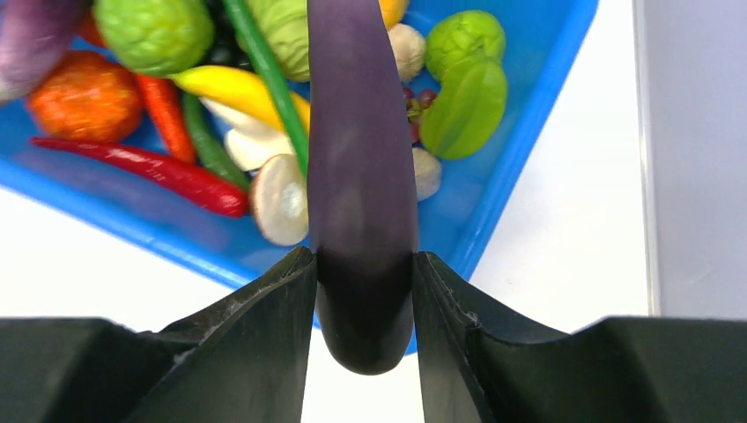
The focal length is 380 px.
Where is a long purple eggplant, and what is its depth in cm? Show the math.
Location: (361, 172)
Endpoints: (308, 188), (415, 183)
Size in pixels = √((415 - 308)² + (188 - 183)²) = 107 px
Actual size ≈ 4.1 cm
Distance from the camera = focal length × actual size / size in pixels = 380 × 4.1 / 107 = 14.6 cm
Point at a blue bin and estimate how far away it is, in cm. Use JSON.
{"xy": [216, 244], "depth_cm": 26.4}
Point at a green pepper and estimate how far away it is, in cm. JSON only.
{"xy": [216, 160], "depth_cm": 33.1}
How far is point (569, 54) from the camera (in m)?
0.254
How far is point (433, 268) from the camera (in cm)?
11.5
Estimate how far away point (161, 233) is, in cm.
24.2
